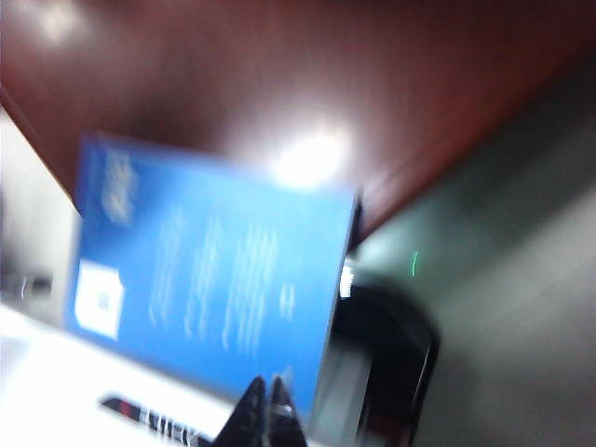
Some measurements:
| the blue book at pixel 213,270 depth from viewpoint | 0.326 m |
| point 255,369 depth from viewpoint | 0.321 m |
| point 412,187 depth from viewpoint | 0.303 m |
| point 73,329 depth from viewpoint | 0.367 m |
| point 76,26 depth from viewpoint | 0.383 m |
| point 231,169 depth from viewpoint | 0.342 m |
